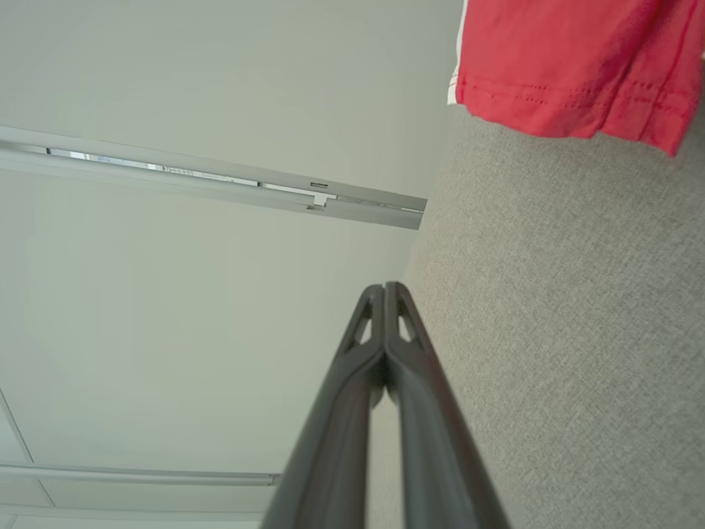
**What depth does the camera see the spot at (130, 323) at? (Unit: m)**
approx. 0.705 m

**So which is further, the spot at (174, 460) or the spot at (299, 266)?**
the spot at (174, 460)

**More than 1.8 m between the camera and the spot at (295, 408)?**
no

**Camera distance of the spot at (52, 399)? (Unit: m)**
approx. 0.806 m

